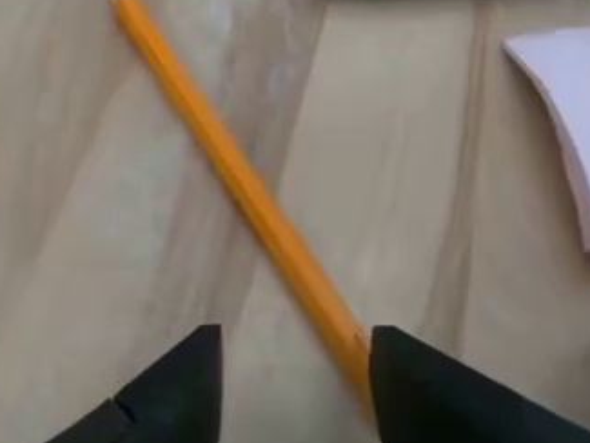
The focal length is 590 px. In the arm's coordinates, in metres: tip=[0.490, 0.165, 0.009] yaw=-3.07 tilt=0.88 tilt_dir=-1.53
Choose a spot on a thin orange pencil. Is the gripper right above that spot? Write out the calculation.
Thin orange pencil: pixel (240, 191)
Spot straight below the gripper: (287, 370)
Gap right in the picture ~ -0.010 m
Gap up in the picture ~ 0.040 m
Picture right, in the arm's axes = (cos(yaw), sin(yaw)) = (cos(-3.07), sin(-3.07)) = (-0.997, -0.072)
Picture up, in the arm's axes = (-sin(yaw), cos(yaw)) = (0.072, -0.997)
Move = gap right * picture right + gap up * picture up = -0.010 * (-0.997, -0.072) + 0.040 * (0.072, -0.997) = (0.013, -0.039) m
Goal = tip + move = (0.490, 0.165) + (0.013, -0.039) = (0.503, 0.126) m
Length of the move = sqrt(0.013**2 + (-0.039)**2) = 0.041 m
Lined up (within 0.02 m)? 0.041 >= 0.02, so no
